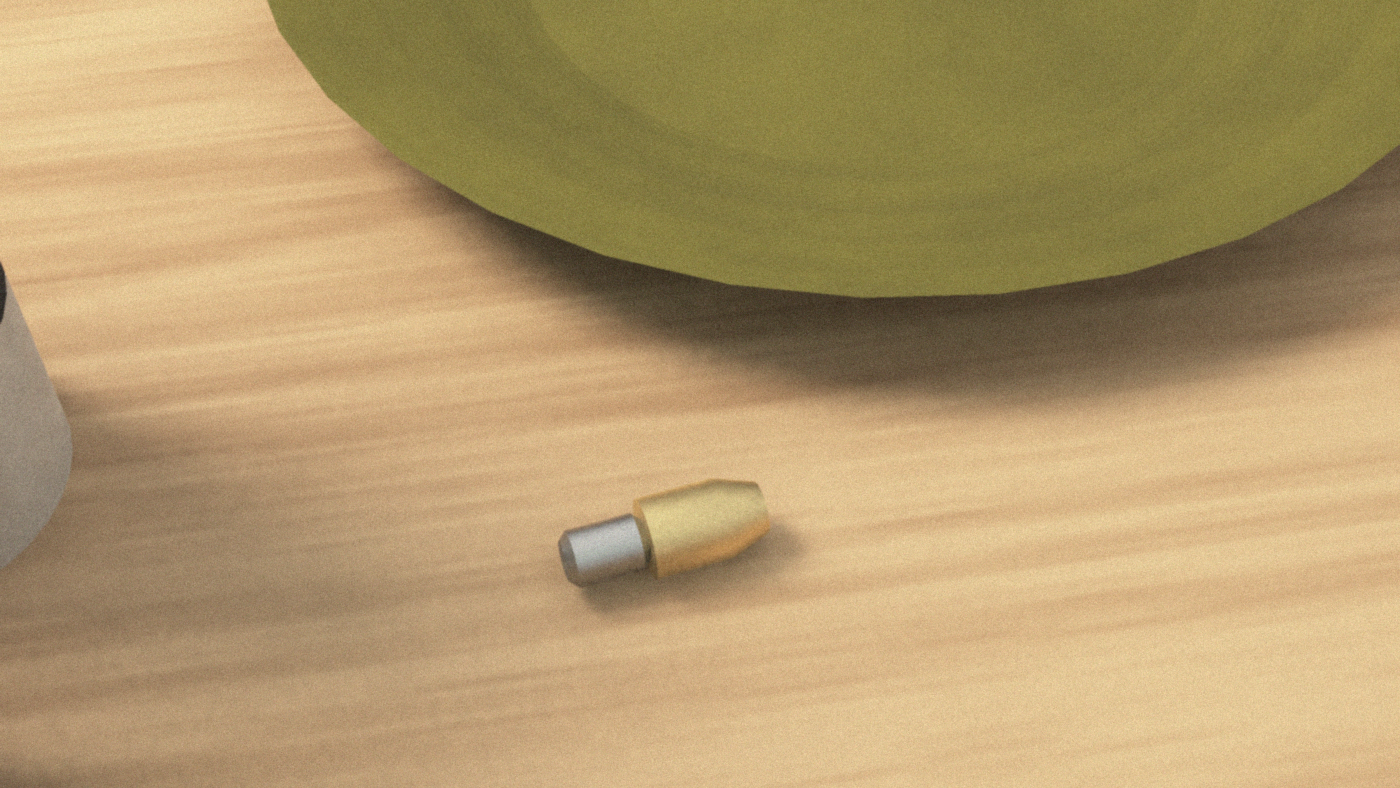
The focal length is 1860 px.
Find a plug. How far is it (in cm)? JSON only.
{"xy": [668, 532], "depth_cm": 30.1}
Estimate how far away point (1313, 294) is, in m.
0.351
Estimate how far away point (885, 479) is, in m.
0.323
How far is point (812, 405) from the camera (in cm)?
33.5
